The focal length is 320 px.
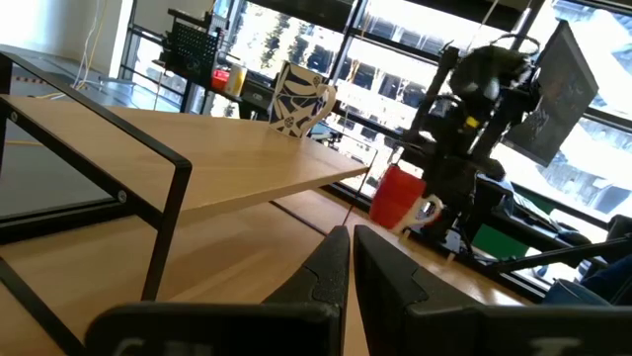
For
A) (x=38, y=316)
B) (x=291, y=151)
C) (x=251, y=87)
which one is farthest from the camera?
(x=251, y=87)

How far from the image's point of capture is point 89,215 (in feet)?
1.251

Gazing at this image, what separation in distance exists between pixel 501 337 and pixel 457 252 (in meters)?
0.752

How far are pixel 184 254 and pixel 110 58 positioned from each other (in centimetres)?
389.2

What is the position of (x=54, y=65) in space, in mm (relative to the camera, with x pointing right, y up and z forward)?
(-2598, 1135, 3110)

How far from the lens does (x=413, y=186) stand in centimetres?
53.0

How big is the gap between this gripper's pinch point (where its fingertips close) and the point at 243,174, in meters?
0.192

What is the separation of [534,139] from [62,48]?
4.090 metres

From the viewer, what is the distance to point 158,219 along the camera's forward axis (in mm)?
172

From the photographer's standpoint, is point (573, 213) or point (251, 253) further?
point (573, 213)

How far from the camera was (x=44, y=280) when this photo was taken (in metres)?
0.283

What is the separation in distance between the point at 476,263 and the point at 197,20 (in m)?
2.166

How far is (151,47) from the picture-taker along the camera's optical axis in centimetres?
332.9

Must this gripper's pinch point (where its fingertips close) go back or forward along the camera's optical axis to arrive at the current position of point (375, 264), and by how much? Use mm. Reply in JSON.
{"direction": "back", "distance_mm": 33}

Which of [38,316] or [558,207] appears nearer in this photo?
[38,316]

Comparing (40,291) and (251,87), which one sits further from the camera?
(251,87)

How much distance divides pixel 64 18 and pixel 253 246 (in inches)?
154.58

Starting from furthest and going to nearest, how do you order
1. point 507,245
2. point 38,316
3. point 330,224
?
point 507,245
point 330,224
point 38,316

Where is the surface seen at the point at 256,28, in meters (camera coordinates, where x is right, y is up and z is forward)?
(-0.677, 1.655, 3.443)

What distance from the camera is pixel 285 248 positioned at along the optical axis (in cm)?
49.6

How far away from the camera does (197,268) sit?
1.229 ft

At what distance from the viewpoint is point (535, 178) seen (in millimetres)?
2900

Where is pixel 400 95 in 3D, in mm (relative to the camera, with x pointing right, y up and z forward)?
(799, 840, 3126)

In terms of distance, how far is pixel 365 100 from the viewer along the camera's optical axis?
3.244m

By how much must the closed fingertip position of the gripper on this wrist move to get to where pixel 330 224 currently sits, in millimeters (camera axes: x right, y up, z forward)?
(13, -69, 537)

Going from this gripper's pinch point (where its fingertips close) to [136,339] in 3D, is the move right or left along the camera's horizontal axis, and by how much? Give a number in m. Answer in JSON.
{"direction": "left", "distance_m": 0.031}

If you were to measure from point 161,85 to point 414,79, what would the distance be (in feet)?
8.323
